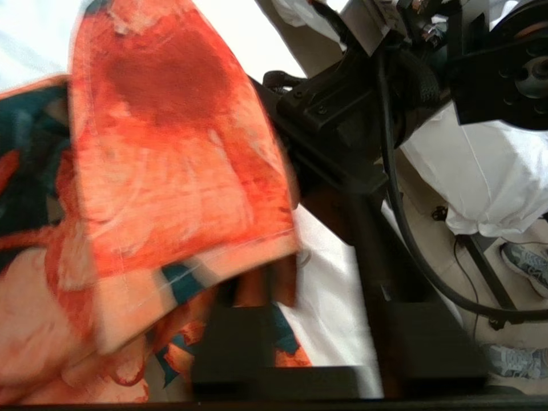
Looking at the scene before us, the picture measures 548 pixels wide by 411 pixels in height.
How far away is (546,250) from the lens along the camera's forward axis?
5.052 feet

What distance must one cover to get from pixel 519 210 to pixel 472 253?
46.0 cm

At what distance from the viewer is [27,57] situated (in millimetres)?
448

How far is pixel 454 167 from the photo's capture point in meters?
0.98

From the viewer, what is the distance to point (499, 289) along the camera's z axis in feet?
4.36

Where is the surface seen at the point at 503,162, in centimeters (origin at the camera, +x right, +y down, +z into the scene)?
(55.4, -10.4, 88.6)

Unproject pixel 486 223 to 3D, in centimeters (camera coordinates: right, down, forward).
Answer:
(58.9, 5.0, 101.9)

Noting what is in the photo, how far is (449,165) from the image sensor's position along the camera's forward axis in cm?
99.2

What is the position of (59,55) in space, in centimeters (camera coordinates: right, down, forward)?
(-26.7, -18.7, 46.2)

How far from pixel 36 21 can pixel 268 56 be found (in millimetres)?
317

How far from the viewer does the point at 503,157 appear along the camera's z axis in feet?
2.89

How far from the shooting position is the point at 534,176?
85.8 cm

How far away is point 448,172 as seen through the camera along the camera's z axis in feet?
3.29

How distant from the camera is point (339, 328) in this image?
1.515 ft
